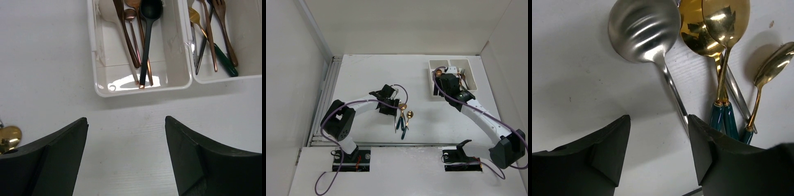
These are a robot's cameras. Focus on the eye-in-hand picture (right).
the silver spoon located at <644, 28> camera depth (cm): 10.2
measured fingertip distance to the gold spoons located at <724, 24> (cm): 9.3
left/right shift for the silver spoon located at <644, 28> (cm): left: 0.6
